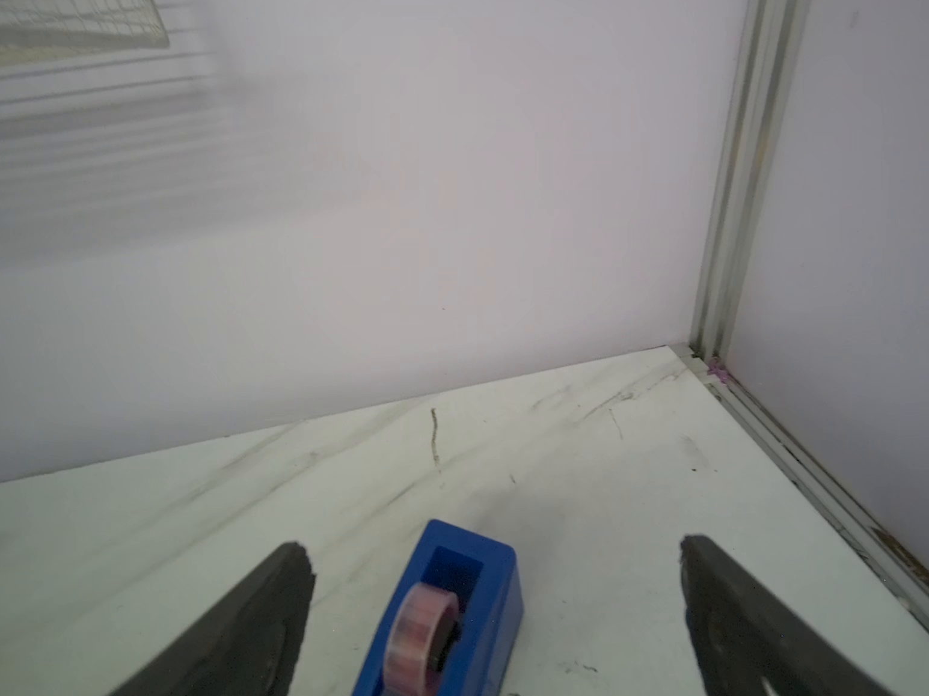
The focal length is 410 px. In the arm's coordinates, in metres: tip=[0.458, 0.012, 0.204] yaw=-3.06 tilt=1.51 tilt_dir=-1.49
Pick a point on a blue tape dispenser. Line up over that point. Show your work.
Blue tape dispenser: at (501, 598)
Where the gripper would land: below the picture
Offset right in the picture ≈ -0.007 m
Offset up in the picture ≈ 0.063 m
Picture right, in the arm's axes = (cos(yaw), sin(yaw)) = (cos(-3.06), sin(-3.06)) = (-0.997, -0.082)
Picture up, in the arm's axes = (-sin(yaw), cos(yaw)) = (0.082, -0.997)
Move = offset right · picture right + offset up · picture up = -0.007 · (-0.997, -0.082) + 0.063 · (0.082, -0.997) = (0.012, -0.062) m
New position = tip + move = (0.458, 0.012) + (0.012, -0.062) = (0.470, -0.050) m
Length of the move = √(0.012² + (-0.062)²) = 0.063 m
Already lined up (within 0.02 m)? 0.063 ≥ 0.02, so no
